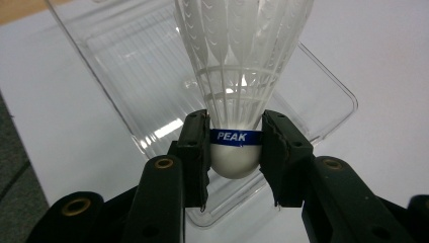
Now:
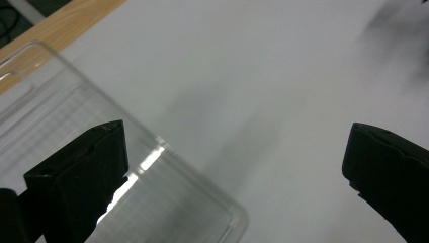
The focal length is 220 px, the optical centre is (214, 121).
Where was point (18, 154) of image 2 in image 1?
[123, 34]
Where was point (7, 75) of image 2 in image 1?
out of view
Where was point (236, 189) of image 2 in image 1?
[309, 114]
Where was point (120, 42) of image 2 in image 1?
out of view
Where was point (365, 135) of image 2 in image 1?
on the gripper
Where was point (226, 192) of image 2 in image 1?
[300, 114]
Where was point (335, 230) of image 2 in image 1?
[392, 171]
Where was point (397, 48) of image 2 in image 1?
out of view
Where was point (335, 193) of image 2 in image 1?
[397, 143]
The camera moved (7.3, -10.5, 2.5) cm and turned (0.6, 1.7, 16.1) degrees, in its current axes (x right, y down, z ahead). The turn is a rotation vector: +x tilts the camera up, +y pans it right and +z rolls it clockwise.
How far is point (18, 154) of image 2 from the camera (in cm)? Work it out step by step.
Same point in image 1: (123, 34)
Lens distortion: small
With the camera's turn undone = (123, 34) rotated by (-0.6, -1.7, -16.1) degrees = (95, 65)
Parallax in y = 65 - 154 = -89 px
Pixels from centre = 65 - 121 = -56 px
Depth = (focal length · move down - pixels from centre · move ahead) / parallax = (220 · (-10.5) - (-56) · 2.5) / (-89) = (-2310 - (-140)) / (-89) = -2170 / (-89) = 24.4 cm
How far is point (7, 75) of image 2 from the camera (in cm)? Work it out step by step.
Same point in image 1: out of view, so can't triangulate
Depth ≈ 28.5 cm
